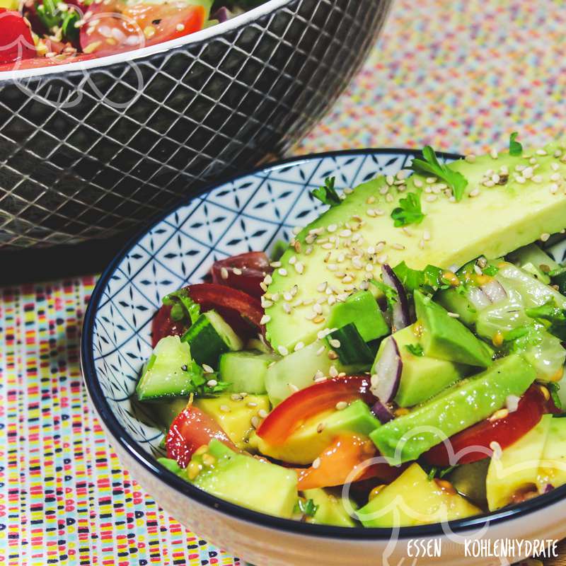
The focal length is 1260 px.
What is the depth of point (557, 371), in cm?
33.1
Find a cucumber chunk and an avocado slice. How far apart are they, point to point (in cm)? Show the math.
Cucumber chunk: at (211, 339), depth ≈ 35.7 cm
Avocado slice: at (453, 410), depth ≈ 32.0 cm
Offset across the image ≈ 6.6 cm
Depth offset = 35.7 − 32.0 = 3.7 cm
Straight-line distance = √(offset across the image² + depth offset²) = √(6.6² + 3.7²) = 7.6 cm
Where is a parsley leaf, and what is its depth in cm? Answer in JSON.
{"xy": [421, 278], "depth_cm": 34.9}
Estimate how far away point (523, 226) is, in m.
0.370
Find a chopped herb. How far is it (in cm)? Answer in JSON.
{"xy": [440, 172], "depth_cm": 37.9}
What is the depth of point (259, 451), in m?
0.338
